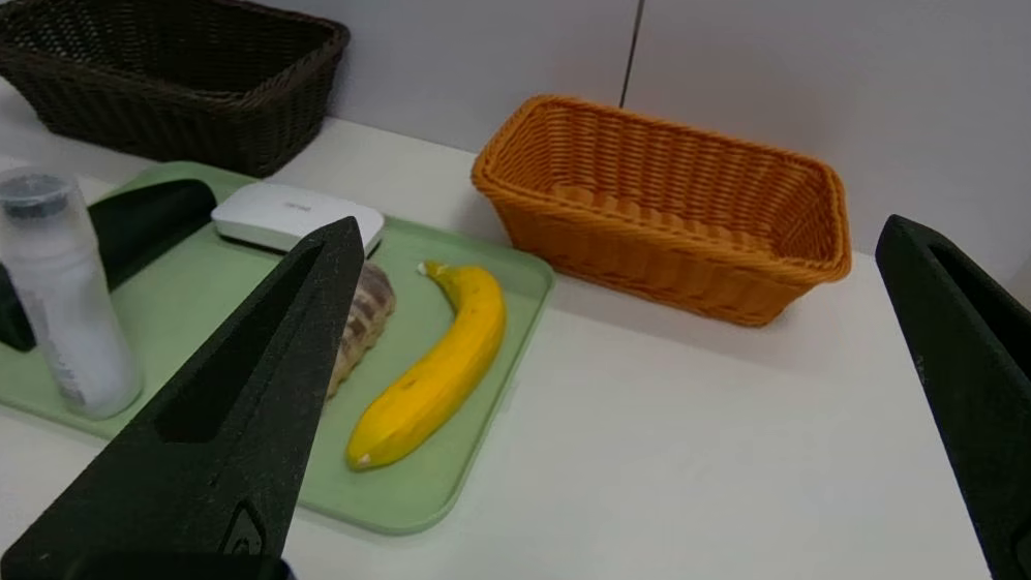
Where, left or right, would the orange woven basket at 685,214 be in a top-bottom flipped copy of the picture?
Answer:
right
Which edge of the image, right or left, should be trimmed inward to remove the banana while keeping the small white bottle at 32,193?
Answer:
right
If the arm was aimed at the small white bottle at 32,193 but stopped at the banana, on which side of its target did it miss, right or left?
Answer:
right
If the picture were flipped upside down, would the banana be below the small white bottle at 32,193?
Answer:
no
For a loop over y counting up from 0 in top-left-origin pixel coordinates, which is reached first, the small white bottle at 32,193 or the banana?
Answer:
the small white bottle
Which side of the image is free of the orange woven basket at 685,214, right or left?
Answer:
left
